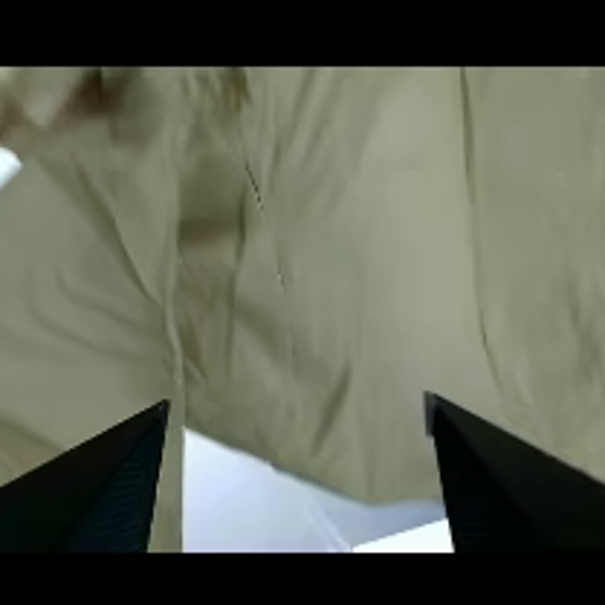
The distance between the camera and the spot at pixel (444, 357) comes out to 0.37 m.
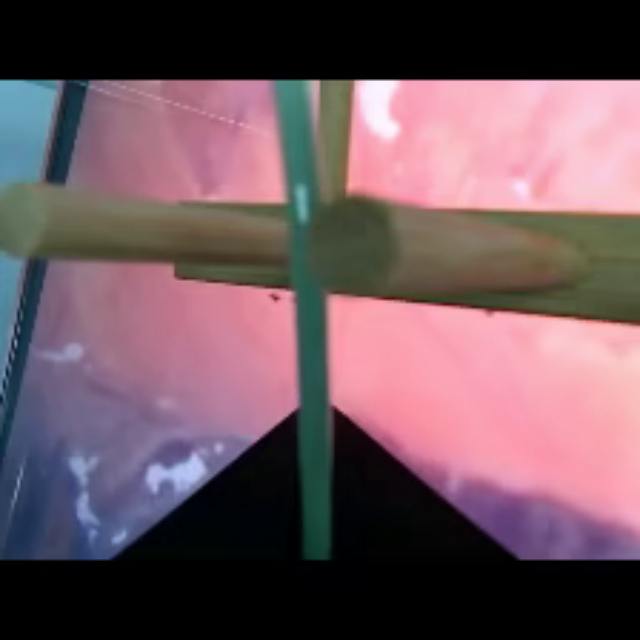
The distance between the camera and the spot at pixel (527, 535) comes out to 0.15 m.
